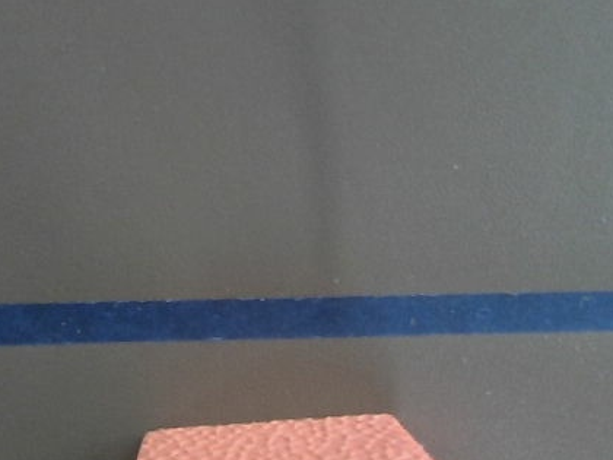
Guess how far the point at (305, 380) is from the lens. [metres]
0.164
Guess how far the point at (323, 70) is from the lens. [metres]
0.163
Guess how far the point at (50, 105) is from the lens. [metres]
0.154
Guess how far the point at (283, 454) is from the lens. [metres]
0.142
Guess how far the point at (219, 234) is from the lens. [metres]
0.160
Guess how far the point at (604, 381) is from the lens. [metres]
0.174
